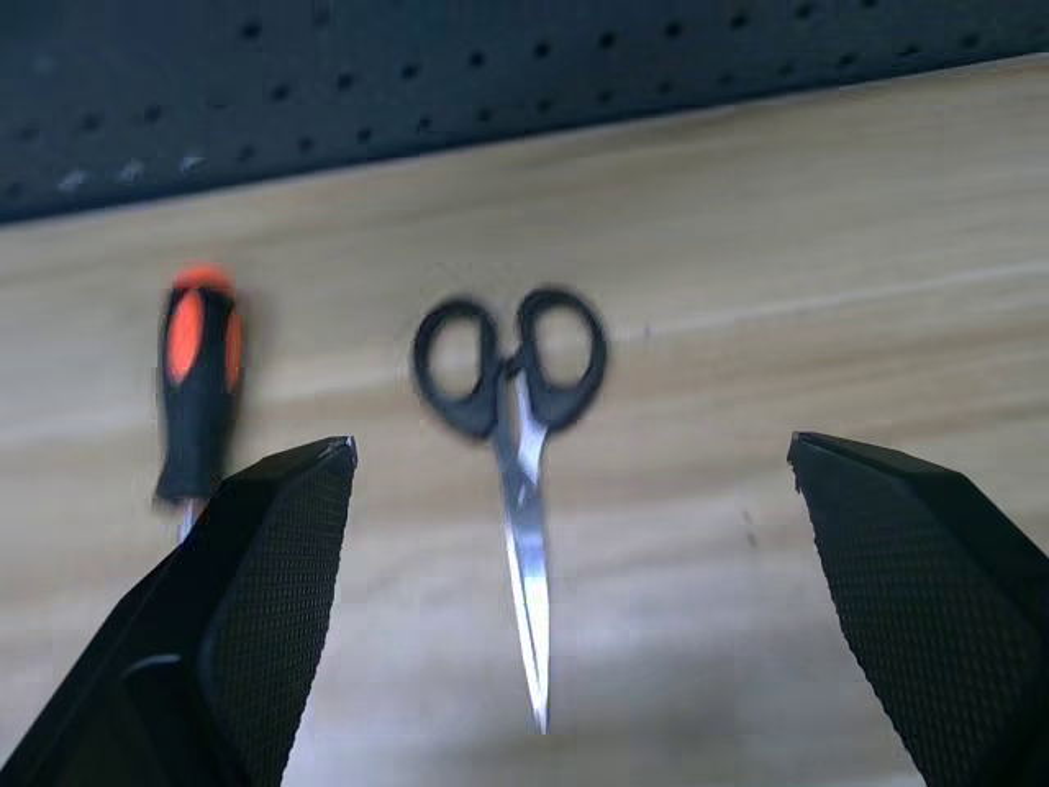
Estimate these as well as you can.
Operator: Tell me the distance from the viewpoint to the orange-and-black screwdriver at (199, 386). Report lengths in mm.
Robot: 220 mm.
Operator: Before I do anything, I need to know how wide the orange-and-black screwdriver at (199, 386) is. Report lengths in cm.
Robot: 2.6 cm.
